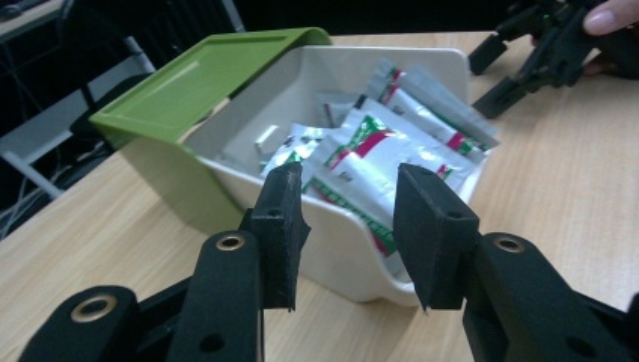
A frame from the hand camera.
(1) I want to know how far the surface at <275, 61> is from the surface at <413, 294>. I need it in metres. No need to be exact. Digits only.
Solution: 0.18
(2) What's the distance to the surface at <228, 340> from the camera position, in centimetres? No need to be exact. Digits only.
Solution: 5
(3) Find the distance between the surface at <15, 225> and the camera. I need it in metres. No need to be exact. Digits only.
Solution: 1.63
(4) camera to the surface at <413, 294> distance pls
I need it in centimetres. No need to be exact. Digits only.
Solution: 16
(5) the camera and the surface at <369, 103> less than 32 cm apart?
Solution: yes
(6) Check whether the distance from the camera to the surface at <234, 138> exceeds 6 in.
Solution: yes
